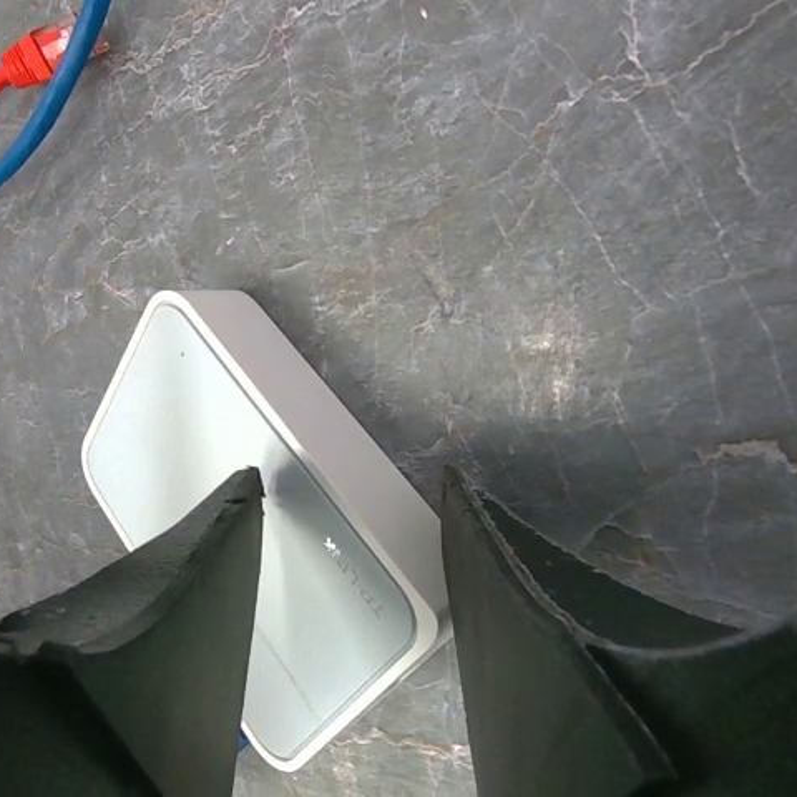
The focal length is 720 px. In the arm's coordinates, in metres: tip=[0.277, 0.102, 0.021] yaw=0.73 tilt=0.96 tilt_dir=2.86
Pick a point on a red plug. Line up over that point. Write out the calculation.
Red plug: pixel (32, 58)
Going straight down, the gripper lands at: (353, 483)
Offset right in the image ≈ -0.128 m
Offset up in the image ≈ 0.113 m
Image right, in the arm's axes = (cos(yaw), sin(yaw)) = (cos(0.73), sin(0.73)) = (0.745, 0.667)
Image up, in the arm's axes = (-sin(yaw), cos(yaw)) = (-0.667, 0.745)
Move = offset right × image right + offset up × image up = -0.128 × (0.745, 0.667) + 0.113 × (-0.667, 0.745) = (-0.171, -0.001) m
New position = tip + move = (0.277, 0.102) + (-0.171, -0.001) = (0.106, 0.101) m
Length of the move = √((-0.171)² + (-0.001)²) = 0.171 m
Lined up before moving (within 0.02 m)? 0.171 ≥ 0.02, so no
